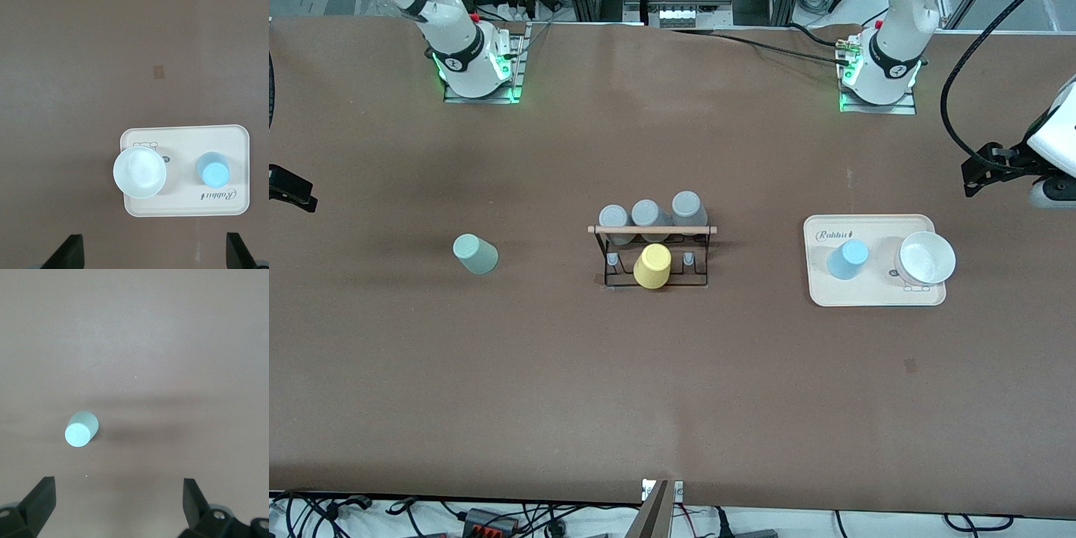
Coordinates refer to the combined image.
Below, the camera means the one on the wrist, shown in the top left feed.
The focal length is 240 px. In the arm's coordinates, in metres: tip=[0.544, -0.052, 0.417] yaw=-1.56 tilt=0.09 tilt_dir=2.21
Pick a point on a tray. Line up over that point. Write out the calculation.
Tray: at (182, 140)
Going straight down, the gripper lands at: (179, 147)
Error right in the image ≈ 0.005 m
Error up in the image ≈ 0.017 m
Image right, in the arm's axes = (cos(yaw), sin(yaw)) = (cos(-1.56), sin(-1.56)) = (0.011, -1.000)
Image up, in the arm's axes = (-sin(yaw), cos(yaw)) = (1.000, 0.011)
Move = error right * image right + error up * image up = 0.005 * (0.011, -1.000) + 0.017 * (1.000, 0.011) = (0.017, -0.005) m
Goal = tip + move = (0.544, -0.052) + (0.017, -0.005) = (0.561, -0.057) m
Distance to move = sqrt(0.017^2 + (-0.005)^2) = 0.018 m
Already lined up (within 0.02 m)? 0.018 < 0.02, so yes
